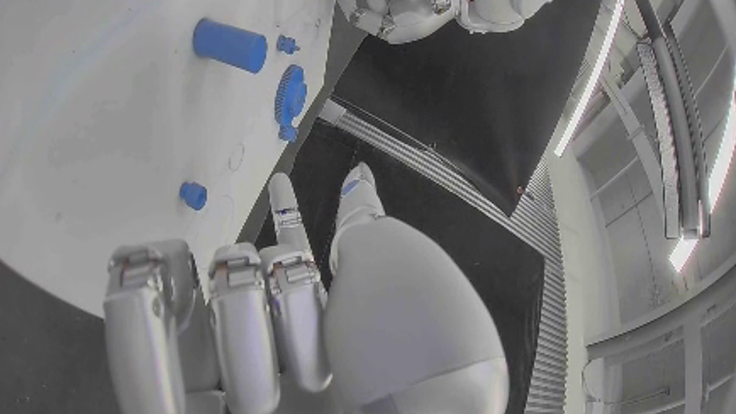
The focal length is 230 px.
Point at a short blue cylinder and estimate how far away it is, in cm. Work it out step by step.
Position in the image: (231, 43)
Edge pixels: (224, 63), (234, 27)
Span in pixels = sqrt((234 - 224)**2 + (63 - 27)**2) = 37 px
Real span ~ 1.5 cm
Distance = focal length * real span / span in pixels = 230 * 1.5 / 37 = 9.3 cm
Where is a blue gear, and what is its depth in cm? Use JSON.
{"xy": [290, 100], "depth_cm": 24.6}
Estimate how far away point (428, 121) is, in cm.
105.4
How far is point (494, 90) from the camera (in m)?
0.83
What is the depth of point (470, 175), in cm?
113.7
